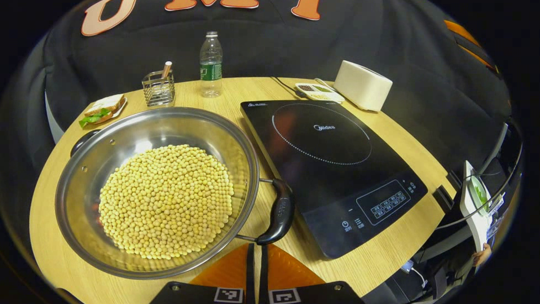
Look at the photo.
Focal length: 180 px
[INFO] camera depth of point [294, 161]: 24 centimetres
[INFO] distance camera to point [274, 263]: 10 centimetres
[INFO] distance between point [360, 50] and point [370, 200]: 79 centimetres
